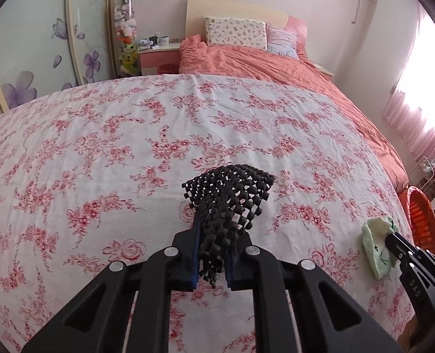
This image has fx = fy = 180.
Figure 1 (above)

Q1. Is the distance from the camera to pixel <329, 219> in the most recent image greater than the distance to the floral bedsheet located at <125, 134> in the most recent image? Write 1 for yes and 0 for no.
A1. 0

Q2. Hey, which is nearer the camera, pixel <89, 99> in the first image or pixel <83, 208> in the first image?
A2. Pixel <83, 208> in the first image

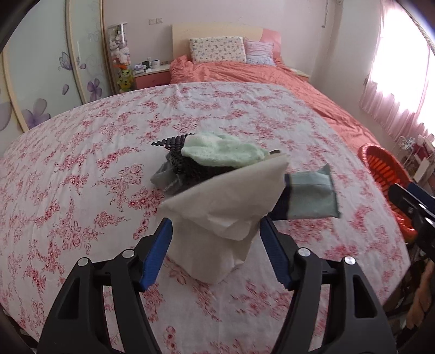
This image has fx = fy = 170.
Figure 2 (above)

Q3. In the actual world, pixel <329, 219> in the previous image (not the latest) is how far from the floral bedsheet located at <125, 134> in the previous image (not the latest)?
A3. Approximately 24.5 centimeters

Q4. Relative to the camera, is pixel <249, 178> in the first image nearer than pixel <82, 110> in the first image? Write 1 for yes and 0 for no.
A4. 1

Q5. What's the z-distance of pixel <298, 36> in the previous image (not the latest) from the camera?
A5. Approximately 155.8 centimeters

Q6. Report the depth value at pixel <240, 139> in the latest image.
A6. Approximately 24.4 centimeters

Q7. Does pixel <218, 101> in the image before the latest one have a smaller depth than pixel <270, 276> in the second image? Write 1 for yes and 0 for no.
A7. 0

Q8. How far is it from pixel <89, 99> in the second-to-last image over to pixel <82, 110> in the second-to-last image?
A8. Approximately 4.0 centimeters

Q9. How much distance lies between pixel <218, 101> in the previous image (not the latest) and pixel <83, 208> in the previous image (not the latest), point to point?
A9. Approximately 22.6 centimeters

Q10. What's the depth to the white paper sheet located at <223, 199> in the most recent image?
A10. Approximately 10.8 centimeters

